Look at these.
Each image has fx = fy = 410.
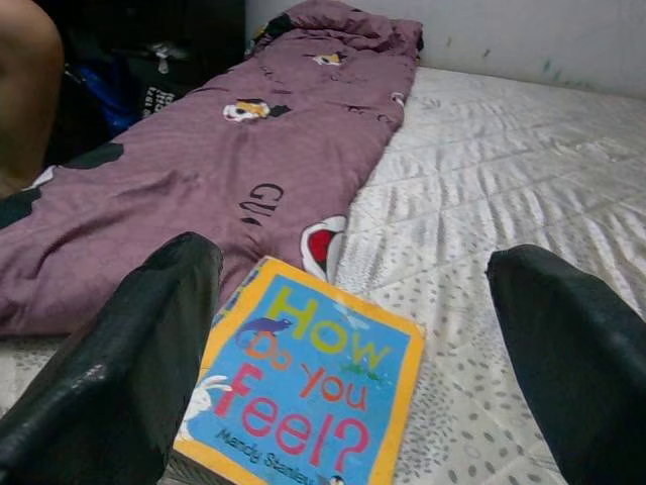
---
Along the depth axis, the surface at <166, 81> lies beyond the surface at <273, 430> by 0.873 m.
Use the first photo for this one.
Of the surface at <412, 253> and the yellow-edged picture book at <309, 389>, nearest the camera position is the yellow-edged picture book at <309, 389>.
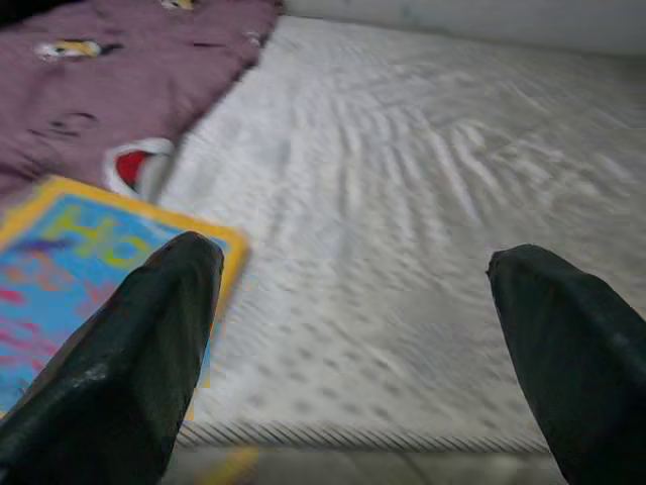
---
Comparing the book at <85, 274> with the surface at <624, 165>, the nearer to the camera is the book at <85, 274>.
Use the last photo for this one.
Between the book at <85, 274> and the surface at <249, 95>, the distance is 0.457 m.
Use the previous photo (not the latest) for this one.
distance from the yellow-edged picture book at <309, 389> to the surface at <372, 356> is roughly 0.064 m
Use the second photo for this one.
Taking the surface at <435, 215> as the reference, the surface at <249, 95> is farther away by 0.225 m.
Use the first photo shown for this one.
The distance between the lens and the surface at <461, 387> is 0.340 m.
